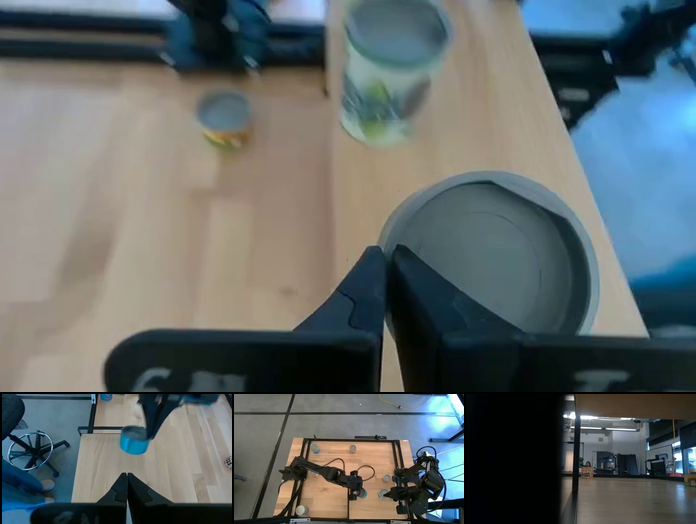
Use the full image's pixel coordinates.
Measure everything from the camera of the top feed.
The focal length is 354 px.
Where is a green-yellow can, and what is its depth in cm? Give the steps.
Position in the image: (389, 66)
Endpoints: (344, 70), (432, 73)
Size in the image = √((432 - 344)² + (73 - 70)²) = 88 px
Physical size ≈ 5.5 cm
Distance = focal length · physical size / size in the image = 354 · 5.5 / 88 = 22.1 cm
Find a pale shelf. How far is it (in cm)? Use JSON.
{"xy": [129, 218], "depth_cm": 38.2}
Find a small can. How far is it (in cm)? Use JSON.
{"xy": [227, 117], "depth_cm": 41.2}
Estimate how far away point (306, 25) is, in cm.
50.7
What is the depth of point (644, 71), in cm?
50.9
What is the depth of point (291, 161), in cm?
43.0
